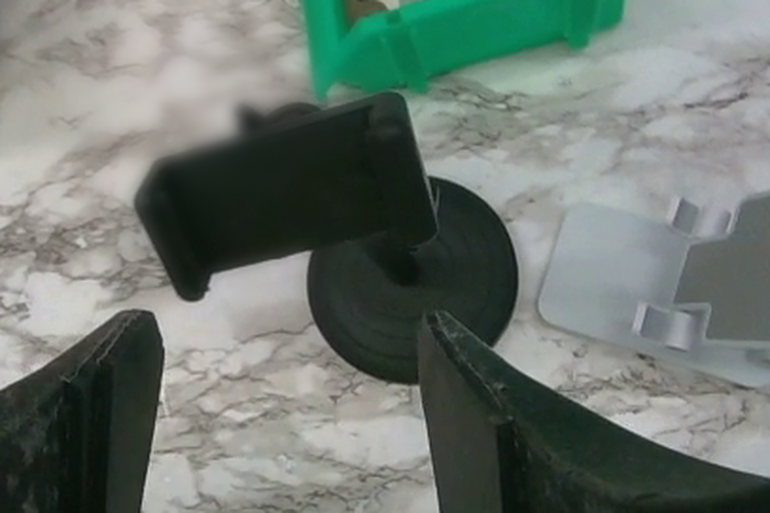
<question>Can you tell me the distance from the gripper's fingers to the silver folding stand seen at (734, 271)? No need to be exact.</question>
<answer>approximately 22cm</answer>
